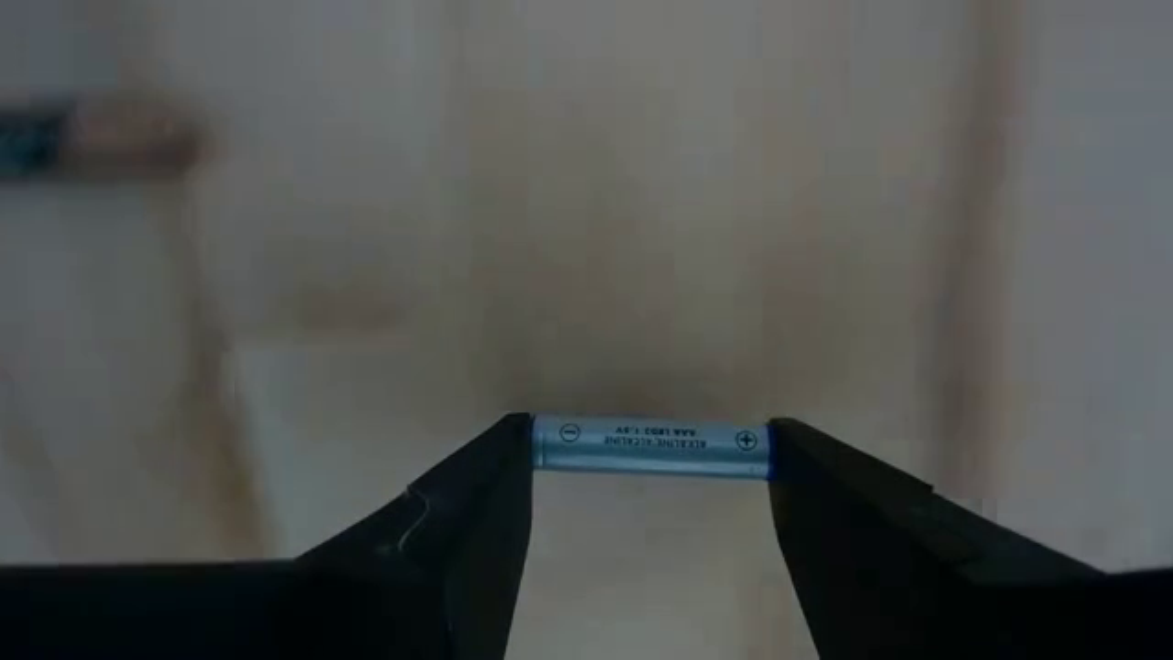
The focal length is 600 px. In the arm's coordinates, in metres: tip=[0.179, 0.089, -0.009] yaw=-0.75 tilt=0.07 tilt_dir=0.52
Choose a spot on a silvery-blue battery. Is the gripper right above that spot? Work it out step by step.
Silvery-blue battery: at (580, 442)
Going straight down, the gripper lands at: (649, 436)
Offset right in the image ≈ -0.013 m
Offset up in the image ≈ 0.003 m
Image right, in the arm's axes = (cos(yaw), sin(yaw)) = (cos(-0.75), sin(-0.75)) = (0.732, -0.682)
Image up, in the arm's axes = (-sin(yaw), cos(yaw)) = (0.682, 0.732)
Move = offset right × image right + offset up × image up = -0.013 × (0.732, -0.682) + 0.003 × (0.682, 0.732) = (-0.007, 0.011) m
Target = tip + move = (0.179, 0.089) + (-0.007, 0.011) = (0.172, 0.100) m
Distance to move = √((-0.007)² + 0.011²) = 0.013 m
Lined up (within 0.02 m)? 0.013 < 0.02, so yes
